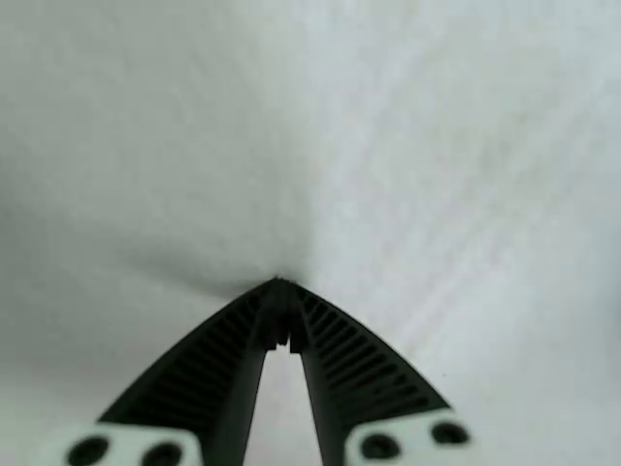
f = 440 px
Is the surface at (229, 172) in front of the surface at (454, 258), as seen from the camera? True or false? true
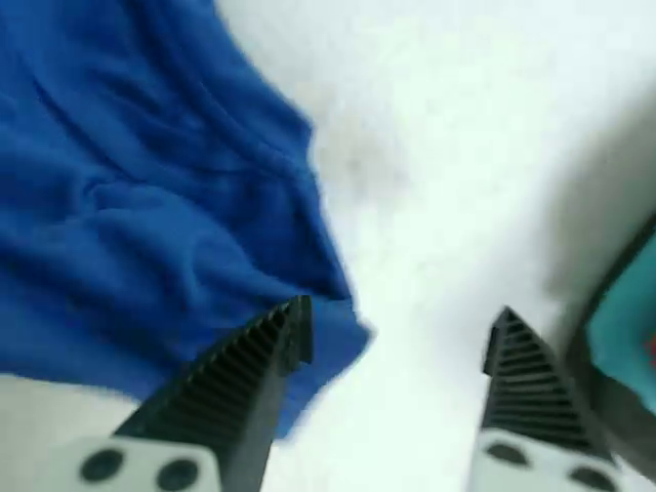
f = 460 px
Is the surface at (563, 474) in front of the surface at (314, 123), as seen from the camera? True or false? true
